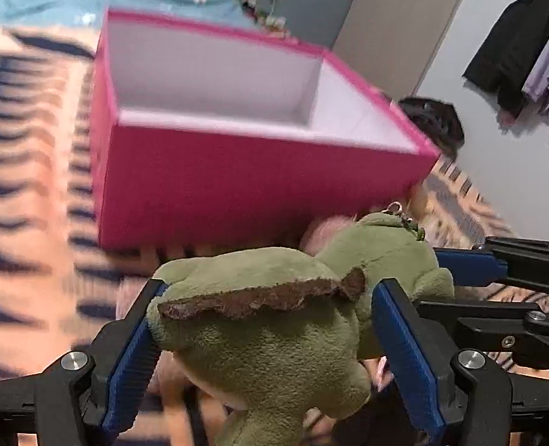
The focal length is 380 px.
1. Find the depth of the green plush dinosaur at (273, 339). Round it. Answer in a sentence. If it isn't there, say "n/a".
I'd say 0.10 metres.
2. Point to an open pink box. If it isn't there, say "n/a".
(247, 150)
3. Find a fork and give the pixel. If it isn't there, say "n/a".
n/a
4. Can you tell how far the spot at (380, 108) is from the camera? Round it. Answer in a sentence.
It's roughly 0.39 metres from the lens.
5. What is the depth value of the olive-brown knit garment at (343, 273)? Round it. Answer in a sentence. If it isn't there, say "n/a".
n/a
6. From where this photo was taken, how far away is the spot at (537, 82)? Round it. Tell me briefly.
1.15 metres, roughly.
